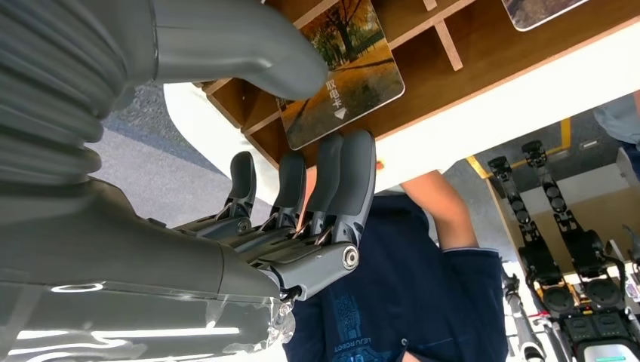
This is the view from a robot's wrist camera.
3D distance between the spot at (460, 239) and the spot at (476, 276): 8.6 cm
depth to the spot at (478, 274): 70.4 cm
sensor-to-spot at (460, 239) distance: 74.1 cm
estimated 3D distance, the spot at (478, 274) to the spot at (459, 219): 12.5 cm
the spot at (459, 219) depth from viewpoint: 74.2 cm
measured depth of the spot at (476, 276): 70.4 cm
